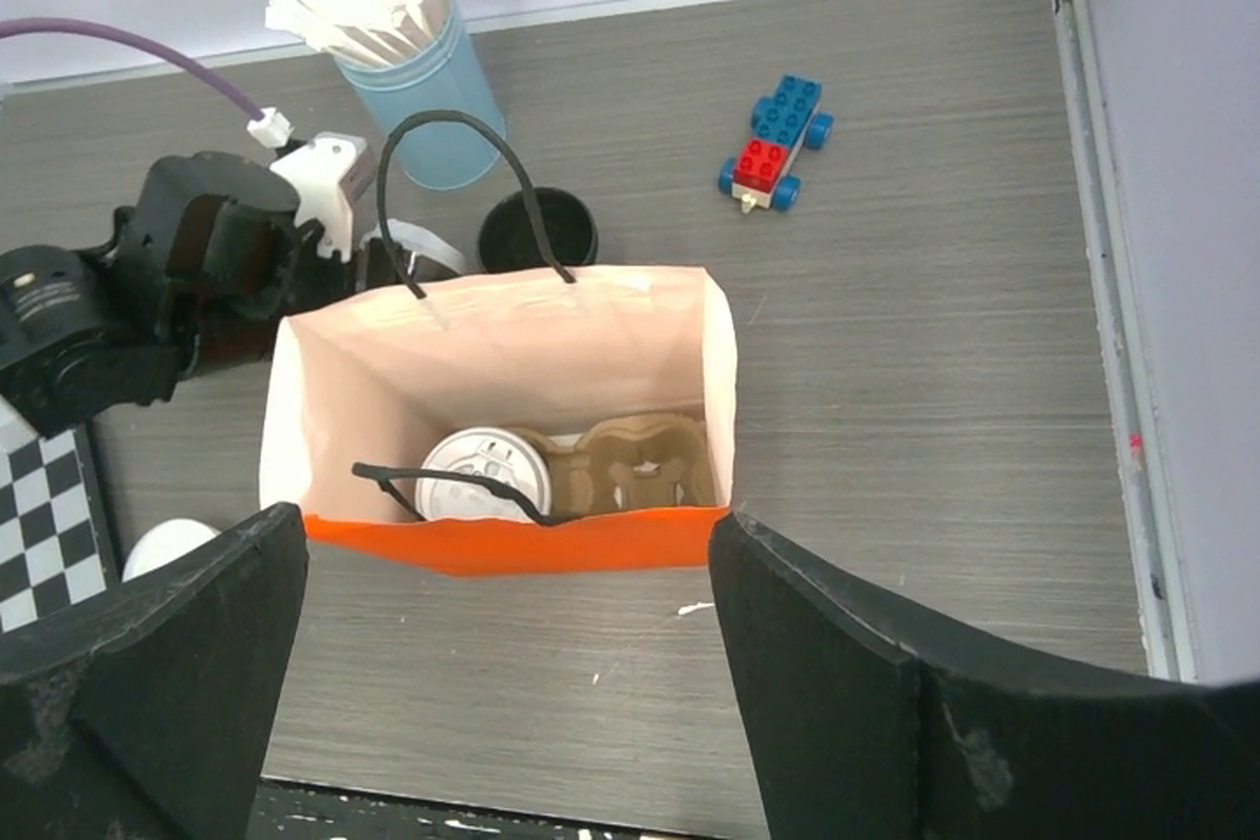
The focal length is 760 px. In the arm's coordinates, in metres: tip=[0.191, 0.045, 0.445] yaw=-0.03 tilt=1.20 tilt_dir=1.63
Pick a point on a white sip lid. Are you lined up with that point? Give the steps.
White sip lid: pixel (490, 454)
Spot straight below the gripper: (654, 637)
Offset right in the image: about -0.090 m
Offset up in the image: about 0.109 m
Image right, in the arm's axes = (cos(yaw), sin(yaw)) = (cos(-0.03), sin(-0.03)) = (1.000, -0.030)
Image up, in the arm's axes = (-sin(yaw), cos(yaw)) = (0.030, 1.000)
Move = offset right * image right + offset up * image up = -0.090 * (1.000, -0.030) + 0.109 * (0.030, 1.000) = (-0.087, 0.112) m
New position = tip + move = (0.191, 0.045) + (-0.087, 0.112) = (0.104, 0.157) m
Distance to move = sqrt((-0.087)^2 + 0.112^2) = 0.142 m
Lined up (within 0.02 m)? 0.142 >= 0.02, so no
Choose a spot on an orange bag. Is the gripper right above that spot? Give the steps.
Orange bag: pixel (527, 350)
Spot straight below the gripper: (654, 637)
Offset right in the image: about -0.054 m
Offset up in the image: about 0.153 m
Image right, in the arm's axes = (cos(yaw), sin(yaw)) = (cos(-0.03), sin(-0.03)) = (1.000, -0.030)
Image up, in the arm's axes = (-sin(yaw), cos(yaw)) = (0.030, 1.000)
Move = offset right * image right + offset up * image up = -0.054 * (1.000, -0.030) + 0.153 * (0.030, 1.000) = (-0.049, 0.155) m
New position = tip + move = (0.191, 0.045) + (-0.049, 0.155) = (0.142, 0.200) m
Distance to move = sqrt((-0.049)^2 + 0.155^2) = 0.163 m
Lined up (within 0.02 m)? 0.163 >= 0.02, so no
